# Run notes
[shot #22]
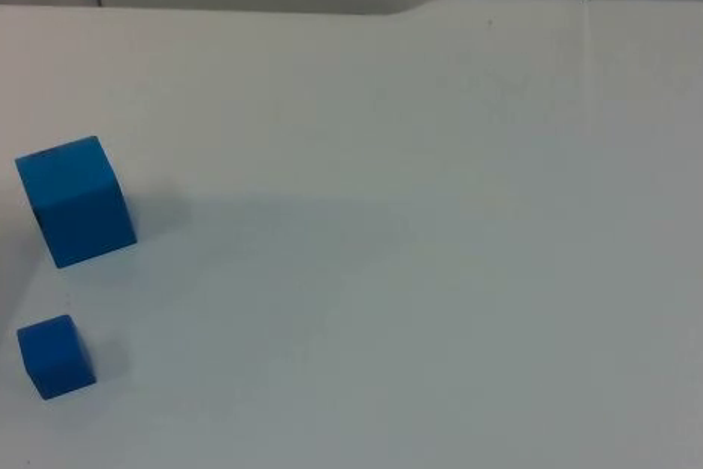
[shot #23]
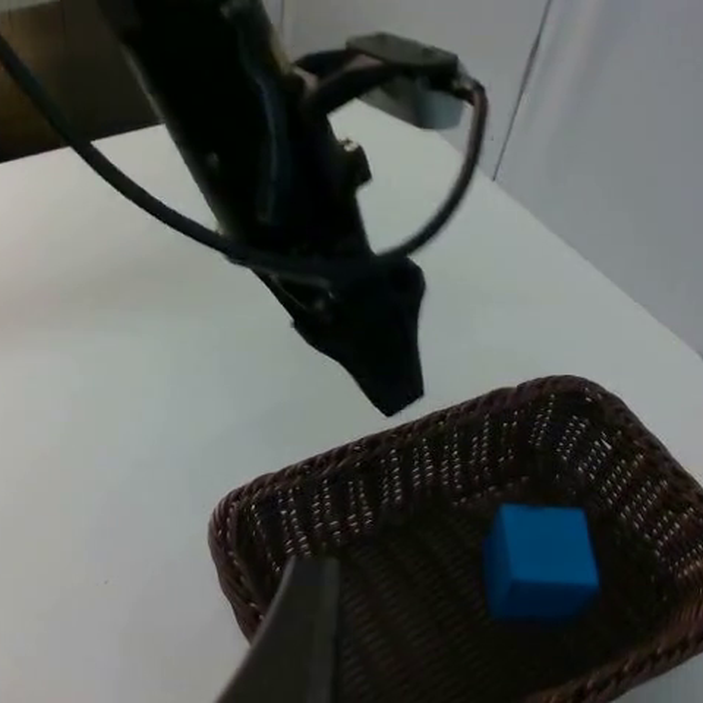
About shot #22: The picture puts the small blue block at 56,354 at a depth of 47 centimeters.
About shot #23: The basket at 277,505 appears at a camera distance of 53 centimeters.
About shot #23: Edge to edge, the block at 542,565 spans 7 centimeters.
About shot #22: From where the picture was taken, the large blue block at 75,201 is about 51 centimeters away.
